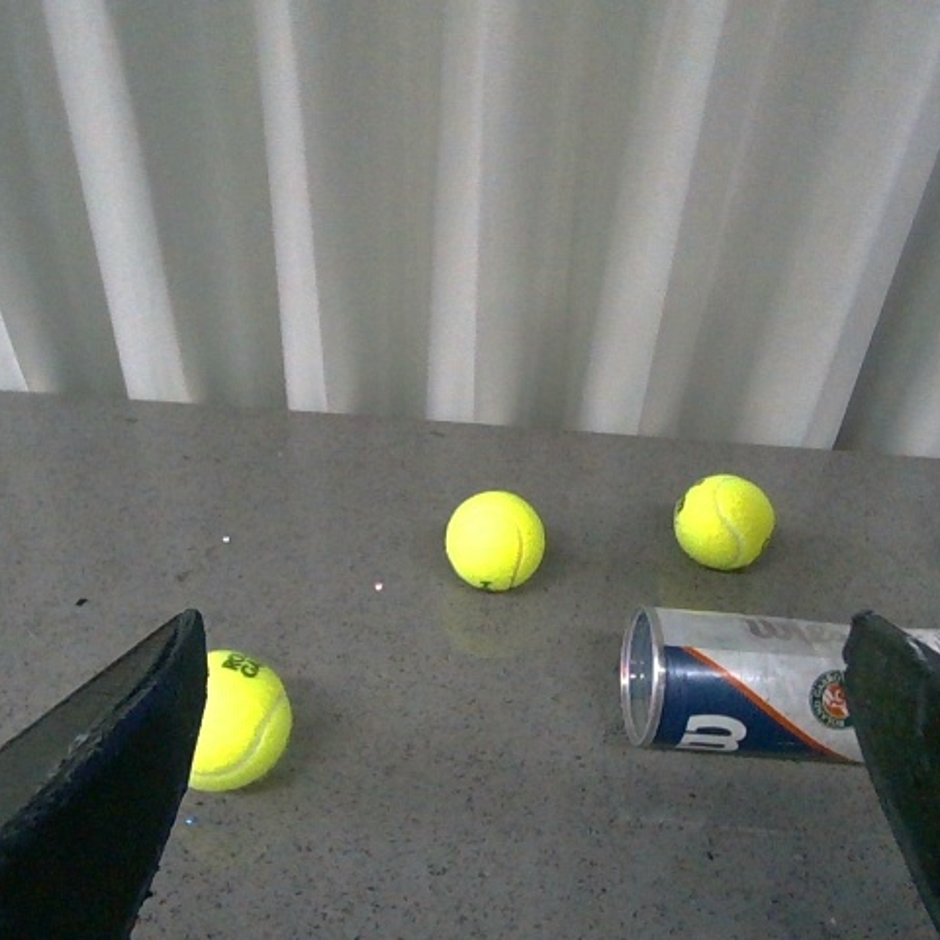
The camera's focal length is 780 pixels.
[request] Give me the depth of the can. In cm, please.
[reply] Its depth is about 39.0 cm.
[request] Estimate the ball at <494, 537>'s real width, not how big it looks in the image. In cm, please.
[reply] I'd estimate 6.5 cm.
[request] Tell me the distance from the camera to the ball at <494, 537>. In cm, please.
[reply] 50.6 cm, roughly.
